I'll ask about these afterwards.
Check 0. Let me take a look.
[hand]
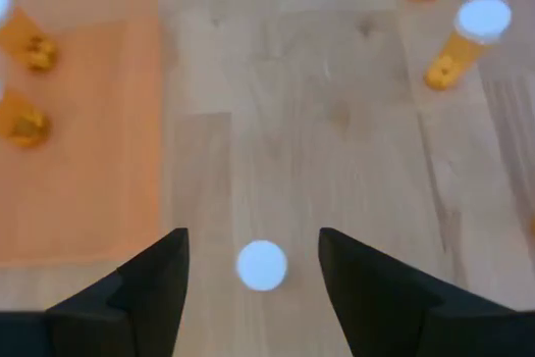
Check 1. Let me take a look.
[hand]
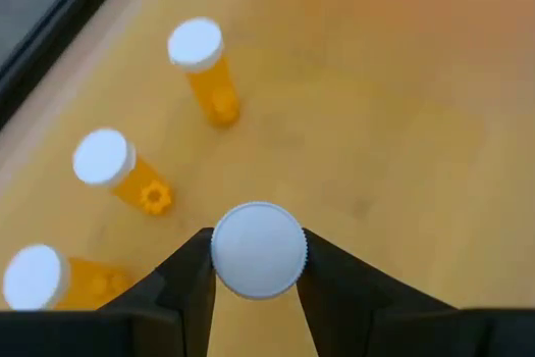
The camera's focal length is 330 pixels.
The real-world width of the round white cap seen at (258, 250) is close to 0.026 m.
